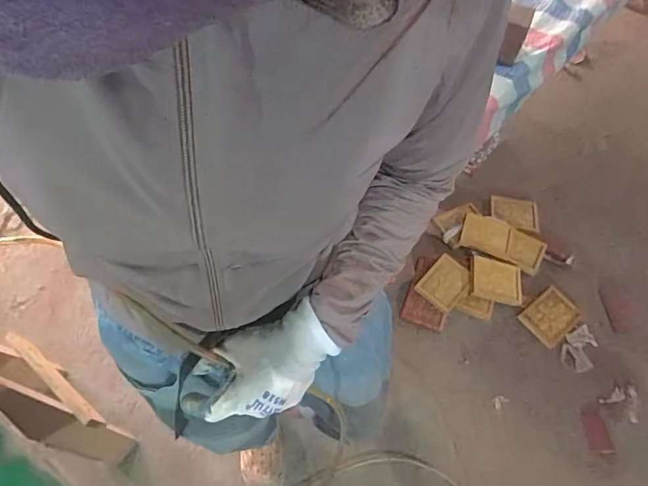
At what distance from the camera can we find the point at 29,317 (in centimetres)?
139.5

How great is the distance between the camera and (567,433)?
1286mm

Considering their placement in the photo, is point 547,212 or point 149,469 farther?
point 547,212

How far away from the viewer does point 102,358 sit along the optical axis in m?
1.336

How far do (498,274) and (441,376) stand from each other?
0.405 m

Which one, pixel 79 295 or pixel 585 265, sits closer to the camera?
pixel 79 295

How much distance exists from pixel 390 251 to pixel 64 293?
1.338 meters

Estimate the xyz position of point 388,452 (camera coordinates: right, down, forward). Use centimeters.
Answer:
(17.8, 57.4, 122.3)

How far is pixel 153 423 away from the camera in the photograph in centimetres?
121.4

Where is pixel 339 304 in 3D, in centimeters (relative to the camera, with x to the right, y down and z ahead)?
(1.4, 5.6, 40.7)

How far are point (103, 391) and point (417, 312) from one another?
96.2 cm

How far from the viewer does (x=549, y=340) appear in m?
1.402

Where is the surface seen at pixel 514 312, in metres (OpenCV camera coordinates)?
(0.627, 0.229, 1.470)

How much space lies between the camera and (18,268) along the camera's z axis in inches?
58.10

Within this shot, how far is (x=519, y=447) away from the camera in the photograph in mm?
1259

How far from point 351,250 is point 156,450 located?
102.3cm

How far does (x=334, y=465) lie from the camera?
3.908ft

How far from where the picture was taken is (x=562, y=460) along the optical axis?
1.247 metres

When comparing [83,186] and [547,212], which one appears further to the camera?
[547,212]

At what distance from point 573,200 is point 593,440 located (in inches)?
39.30

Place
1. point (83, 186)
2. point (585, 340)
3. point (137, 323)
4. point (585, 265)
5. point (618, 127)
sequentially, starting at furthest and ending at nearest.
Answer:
point (618, 127) > point (585, 265) > point (585, 340) > point (137, 323) > point (83, 186)

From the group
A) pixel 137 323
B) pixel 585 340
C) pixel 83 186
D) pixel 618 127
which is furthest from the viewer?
pixel 618 127

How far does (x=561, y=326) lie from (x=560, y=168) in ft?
2.788
